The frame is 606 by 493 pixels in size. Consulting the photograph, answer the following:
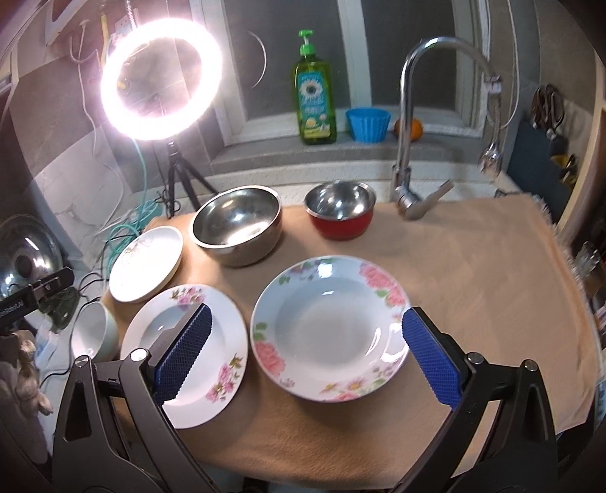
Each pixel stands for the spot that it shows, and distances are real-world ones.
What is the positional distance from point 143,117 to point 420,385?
25.06 inches

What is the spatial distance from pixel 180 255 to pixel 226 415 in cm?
26.1

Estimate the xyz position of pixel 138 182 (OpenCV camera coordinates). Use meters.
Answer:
(-0.545, -0.190, 0.607)

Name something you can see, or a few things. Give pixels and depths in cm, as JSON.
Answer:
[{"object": "rose plate", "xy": [328, 330], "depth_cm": 25.9}, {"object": "tan cloth", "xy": [473, 272], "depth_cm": 27.7}, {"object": "large bare steel bowl", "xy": [238, 228], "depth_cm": 37.3}]

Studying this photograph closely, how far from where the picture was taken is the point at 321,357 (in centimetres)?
23.6

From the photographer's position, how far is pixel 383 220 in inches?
14.95

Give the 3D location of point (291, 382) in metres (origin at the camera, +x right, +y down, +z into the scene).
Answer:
(-0.013, 0.138, 0.197)

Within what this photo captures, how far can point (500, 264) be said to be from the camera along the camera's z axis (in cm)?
27.4

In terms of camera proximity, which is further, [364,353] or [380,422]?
[364,353]

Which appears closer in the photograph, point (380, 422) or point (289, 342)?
point (380, 422)

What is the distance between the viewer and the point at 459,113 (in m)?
0.522

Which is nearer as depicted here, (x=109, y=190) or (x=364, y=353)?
(x=364, y=353)

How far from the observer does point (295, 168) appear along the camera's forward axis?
0.541 m

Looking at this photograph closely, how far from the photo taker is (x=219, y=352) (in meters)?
0.241

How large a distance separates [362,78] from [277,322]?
22.89 inches

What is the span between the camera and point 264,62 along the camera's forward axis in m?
0.479

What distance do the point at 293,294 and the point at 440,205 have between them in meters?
0.317

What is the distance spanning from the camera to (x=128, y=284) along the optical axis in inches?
13.75
